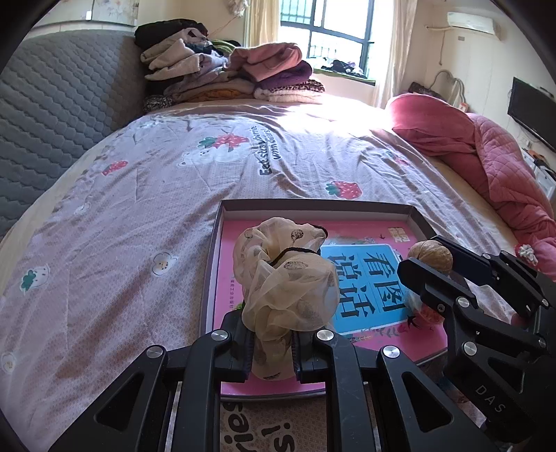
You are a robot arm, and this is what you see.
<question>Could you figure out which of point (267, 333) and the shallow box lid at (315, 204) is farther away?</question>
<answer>shallow box lid at (315, 204)</answer>
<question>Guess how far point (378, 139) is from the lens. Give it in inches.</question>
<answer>22.4</answer>
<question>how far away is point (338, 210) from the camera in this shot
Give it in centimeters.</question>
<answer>29.1</answer>
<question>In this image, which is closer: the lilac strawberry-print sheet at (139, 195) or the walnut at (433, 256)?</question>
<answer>walnut</answer>
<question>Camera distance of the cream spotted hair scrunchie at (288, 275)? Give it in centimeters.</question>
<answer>8.4</answer>
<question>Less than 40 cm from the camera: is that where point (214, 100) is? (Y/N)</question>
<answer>N</answer>
